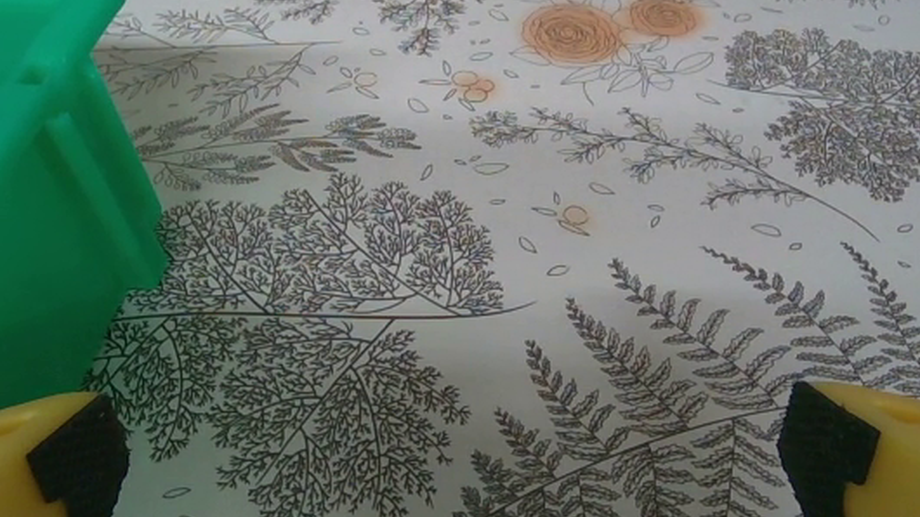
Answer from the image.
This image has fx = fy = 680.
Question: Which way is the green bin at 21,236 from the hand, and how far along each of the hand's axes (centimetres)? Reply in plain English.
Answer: Shift 9 cm left, 0 cm up and 5 cm forward.

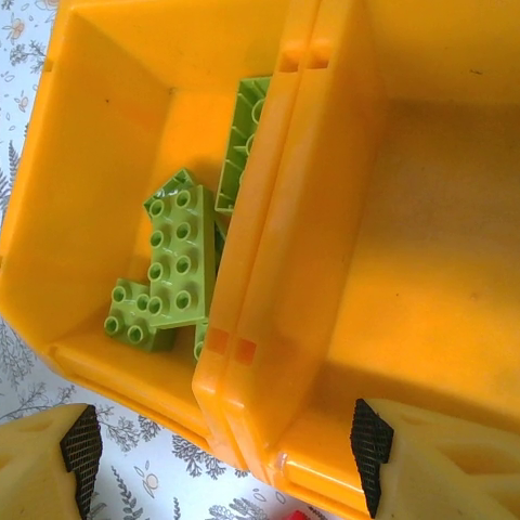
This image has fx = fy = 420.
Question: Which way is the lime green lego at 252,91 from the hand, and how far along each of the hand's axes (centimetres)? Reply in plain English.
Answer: Shift 2 cm right, 6 cm up and 14 cm forward.

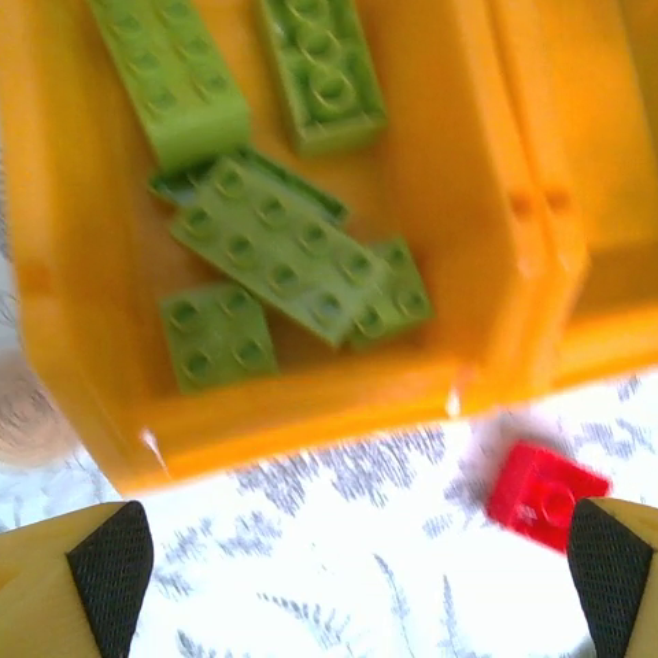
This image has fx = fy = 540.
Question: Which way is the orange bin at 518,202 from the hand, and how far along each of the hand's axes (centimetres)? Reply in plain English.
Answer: Shift 4 cm right, 4 cm up and 6 cm forward.

